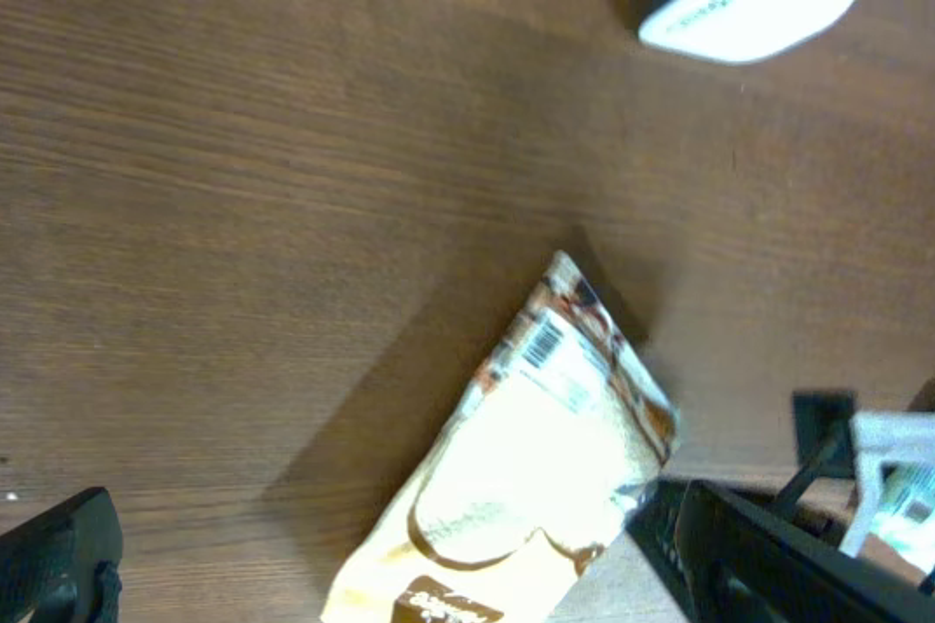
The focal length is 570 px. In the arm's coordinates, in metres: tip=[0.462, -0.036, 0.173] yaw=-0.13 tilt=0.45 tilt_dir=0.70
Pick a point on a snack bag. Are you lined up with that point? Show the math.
Snack bag: at (518, 498)
Going straight down, the gripper lands at: (280, 336)
Offset right in the image: about 0.119 m
Offset up in the image: about -0.087 m
Image right, in the arm's axes = (cos(yaw), sin(yaw)) = (cos(-0.13), sin(-0.13)) = (0.992, -0.130)
Image up, in the arm's axes = (-sin(yaw), cos(yaw)) = (0.130, 0.992)
Move = offset right * image right + offset up * image up = 0.119 * (0.992, -0.130) + (-0.087) * (0.130, 0.992) = (0.107, -0.102) m
Target = tip + move = (0.462, -0.036) + (0.107, -0.102) = (0.569, -0.138) m
Distance to move = sqrt(0.107^2 + (-0.102)^2) = 0.148 m
Lined up (within 0.02 m)? 0.148 >= 0.02, so no
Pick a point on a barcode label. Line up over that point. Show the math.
Barcode label: at (546, 339)
Going straight down, the gripper lands at: (280, 336)
Offset right in the image: about 0.135 m
Offset up in the image: about -0.005 m
Image right, in the arm's axes = (cos(yaw), sin(yaw)) = (cos(-0.13), sin(-0.13)) = (0.992, -0.130)
Image up, in the arm's axes = (-sin(yaw), cos(yaw)) = (0.130, 0.992)
Move = offset right * image right + offset up * image up = 0.135 * (0.992, -0.130) + (-0.005) * (0.130, 0.992) = (0.133, -0.023) m
Target = tip + move = (0.462, -0.036) + (0.133, -0.023) = (0.595, -0.059) m
Distance to move = sqrt(0.133^2 + (-0.023)^2) = 0.135 m
Lined up already (within 0.02 m)? 0.135 >= 0.02, so no
